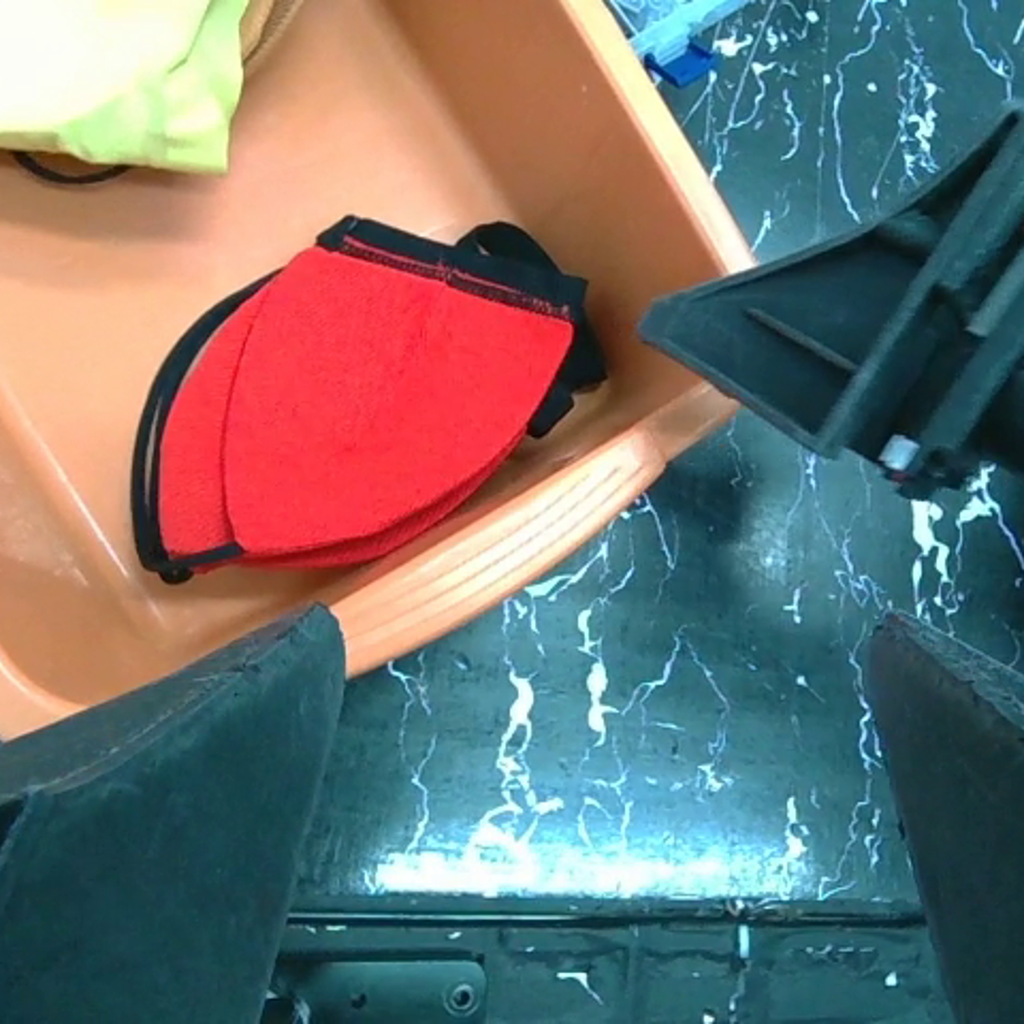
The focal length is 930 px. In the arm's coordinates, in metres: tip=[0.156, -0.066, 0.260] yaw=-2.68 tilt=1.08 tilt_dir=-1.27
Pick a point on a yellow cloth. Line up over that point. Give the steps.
Yellow cloth: at (103, 80)
Spot straight below the gripper: (439, 666)
Offset right in the image ≈ -0.127 m
Offset up in the image ≈ 0.192 m
Image right, in the arm's axes = (cos(yaw), sin(yaw)) = (cos(-2.68), sin(-2.68)) = (-0.895, -0.445)
Image up, in the arm's axes = (-sin(yaw), cos(yaw)) = (0.445, -0.895)
Move = offset right × image right + offset up × image up = -0.127 × (-0.895, -0.445) + 0.192 × (0.445, -0.895) = (0.199, -0.115) m
Target = tip + move = (0.156, -0.066) + (0.199, -0.115) = (0.355, -0.181) m
Distance to move = √(0.199² + (-0.115)²) = 0.230 m
Already lined up (within 0.02 m)? 0.230 ≥ 0.02, so no
